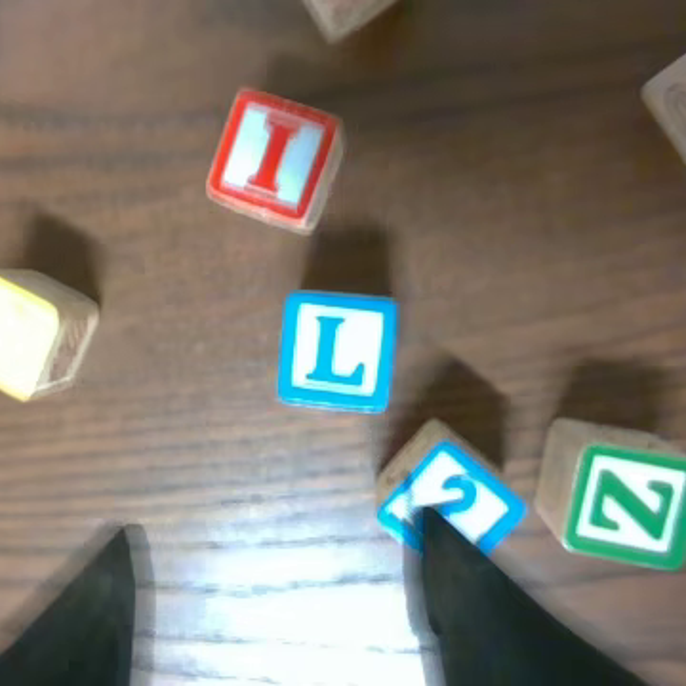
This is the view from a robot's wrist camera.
Estimate the blue block near <340, 326>'s real width, not how big it looks in the image.
A: 1.6 cm B: 3.0 cm
Answer:
B: 3.0 cm
Distance, the blue block near <340, 326> to the yellow block near <6, 326>?
A: 5.9 cm B: 9.9 cm
Answer:
B: 9.9 cm
distance from camera to the blue block near <340, 326>?
A: 7.9 cm B: 16.8 cm
Answer:
B: 16.8 cm
